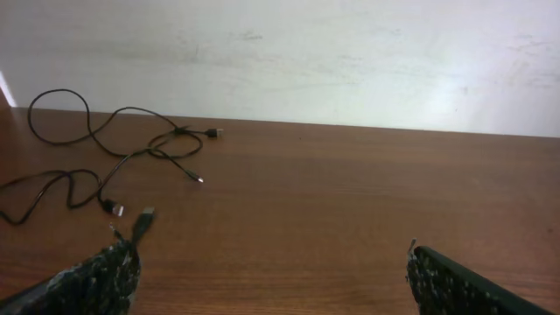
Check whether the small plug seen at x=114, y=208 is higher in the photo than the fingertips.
yes
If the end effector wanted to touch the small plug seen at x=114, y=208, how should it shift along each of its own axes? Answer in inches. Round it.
left 8 inches; down 5 inches; forward 8 inches
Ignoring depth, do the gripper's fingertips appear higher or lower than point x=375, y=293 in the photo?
higher
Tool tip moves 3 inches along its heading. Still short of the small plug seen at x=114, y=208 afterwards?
yes
